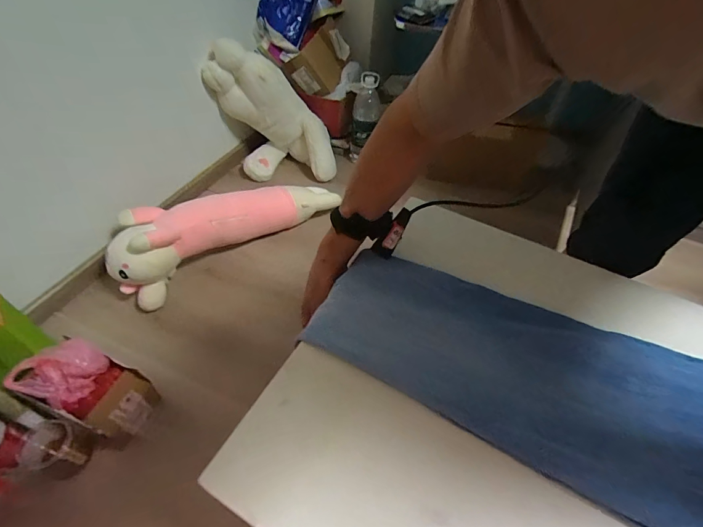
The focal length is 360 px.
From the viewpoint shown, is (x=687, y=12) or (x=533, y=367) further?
(x=533, y=367)

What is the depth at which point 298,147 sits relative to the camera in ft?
4.676

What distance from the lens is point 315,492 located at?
33.1 cm

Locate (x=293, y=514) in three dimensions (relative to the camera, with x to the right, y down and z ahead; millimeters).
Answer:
(-51, 221, 317)

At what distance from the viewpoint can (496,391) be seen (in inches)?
15.53

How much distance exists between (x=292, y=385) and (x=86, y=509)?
626 mm

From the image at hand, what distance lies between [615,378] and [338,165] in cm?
120.8

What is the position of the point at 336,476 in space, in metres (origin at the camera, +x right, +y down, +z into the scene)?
(-0.015, 0.203, 0.343)

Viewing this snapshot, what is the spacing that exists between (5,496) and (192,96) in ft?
3.667

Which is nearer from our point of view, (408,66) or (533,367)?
(533,367)

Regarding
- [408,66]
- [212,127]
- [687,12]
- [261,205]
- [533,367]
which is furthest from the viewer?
[408,66]

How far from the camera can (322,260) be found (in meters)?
0.499

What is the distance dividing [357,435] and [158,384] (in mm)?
647

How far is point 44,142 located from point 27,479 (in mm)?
920

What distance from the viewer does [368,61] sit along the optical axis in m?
1.653

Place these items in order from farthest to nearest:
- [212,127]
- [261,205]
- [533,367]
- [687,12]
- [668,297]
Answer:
[212,127] → [261,205] → [668,297] → [533,367] → [687,12]

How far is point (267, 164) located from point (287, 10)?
57.2cm

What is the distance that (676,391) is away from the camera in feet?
1.266

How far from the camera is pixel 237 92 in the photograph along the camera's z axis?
118.5cm

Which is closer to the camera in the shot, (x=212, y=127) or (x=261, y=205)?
(x=261, y=205)

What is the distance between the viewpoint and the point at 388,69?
1.634 metres

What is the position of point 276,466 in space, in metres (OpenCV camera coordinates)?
(-0.071, 0.193, 0.341)

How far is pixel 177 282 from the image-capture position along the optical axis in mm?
1028
